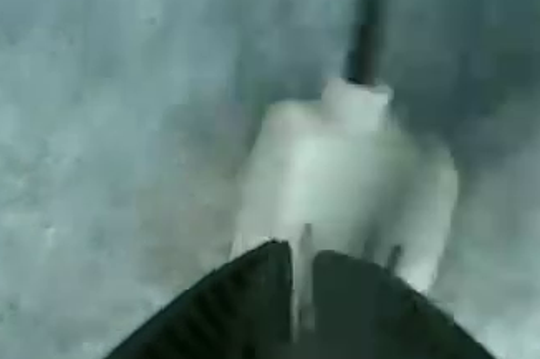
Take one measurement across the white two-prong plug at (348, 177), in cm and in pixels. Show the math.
Physical size ≈ 3.2 cm
Opposite edges: (248, 158), (456, 198)
Apparent size = √((456 − 248)² + (198 − 158)²) = 212 px
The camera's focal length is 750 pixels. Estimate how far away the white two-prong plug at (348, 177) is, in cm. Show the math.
Distance = focal length × physical size / apparent size = 750 × 3.2 / 212 = 11.3 cm
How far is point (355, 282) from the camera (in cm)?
10.9
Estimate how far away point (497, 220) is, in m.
0.115
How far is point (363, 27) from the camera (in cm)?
10.3
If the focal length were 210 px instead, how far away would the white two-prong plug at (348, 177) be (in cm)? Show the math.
Distance = focal length × physical size / apparent size = 210 × 3.2 / 212 = 3.2 cm
